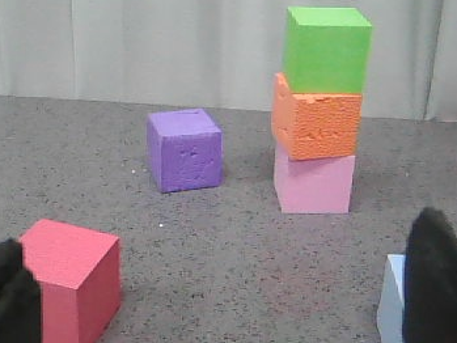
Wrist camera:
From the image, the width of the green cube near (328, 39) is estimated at 71 mm.
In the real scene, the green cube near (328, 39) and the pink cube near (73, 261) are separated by 262 mm, point to point.
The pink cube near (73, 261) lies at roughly 412 mm from the camera.
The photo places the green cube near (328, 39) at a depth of 519 mm.
